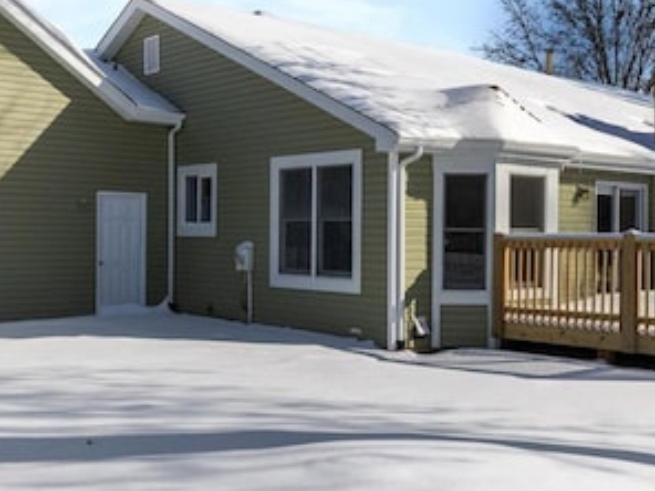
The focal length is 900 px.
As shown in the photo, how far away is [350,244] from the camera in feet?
39.0

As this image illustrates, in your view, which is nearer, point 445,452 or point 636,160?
point 445,452

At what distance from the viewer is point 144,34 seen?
52.7ft

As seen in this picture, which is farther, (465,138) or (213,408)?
(465,138)

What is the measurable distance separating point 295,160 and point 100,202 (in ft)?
11.8

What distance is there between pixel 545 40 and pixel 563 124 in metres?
27.1

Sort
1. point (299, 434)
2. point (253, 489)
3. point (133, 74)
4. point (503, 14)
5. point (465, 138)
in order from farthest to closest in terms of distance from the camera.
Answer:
1. point (503, 14)
2. point (133, 74)
3. point (465, 138)
4. point (299, 434)
5. point (253, 489)

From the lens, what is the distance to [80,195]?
14.1 m

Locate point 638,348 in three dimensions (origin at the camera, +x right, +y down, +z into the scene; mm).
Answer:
(3455, 1143, 10006)

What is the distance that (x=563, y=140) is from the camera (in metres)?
12.3

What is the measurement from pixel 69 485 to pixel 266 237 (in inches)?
332

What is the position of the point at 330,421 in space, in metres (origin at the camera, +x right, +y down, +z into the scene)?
(0.02, 1.27, 6.54)

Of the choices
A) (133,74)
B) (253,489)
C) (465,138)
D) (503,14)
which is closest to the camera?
(253,489)

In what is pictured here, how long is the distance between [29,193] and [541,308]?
7.68 meters

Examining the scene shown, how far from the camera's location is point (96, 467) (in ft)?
16.9

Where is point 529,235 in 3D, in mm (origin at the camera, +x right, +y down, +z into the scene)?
(2528, -125, 11255)

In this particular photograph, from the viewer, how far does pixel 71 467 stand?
517 centimetres

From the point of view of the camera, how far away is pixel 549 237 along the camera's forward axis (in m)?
10.9

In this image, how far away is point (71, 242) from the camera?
14.0 metres

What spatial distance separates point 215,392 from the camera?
7800 mm

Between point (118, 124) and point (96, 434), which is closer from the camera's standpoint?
point (96, 434)

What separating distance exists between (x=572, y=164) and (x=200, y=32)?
243 inches

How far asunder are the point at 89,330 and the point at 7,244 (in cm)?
204
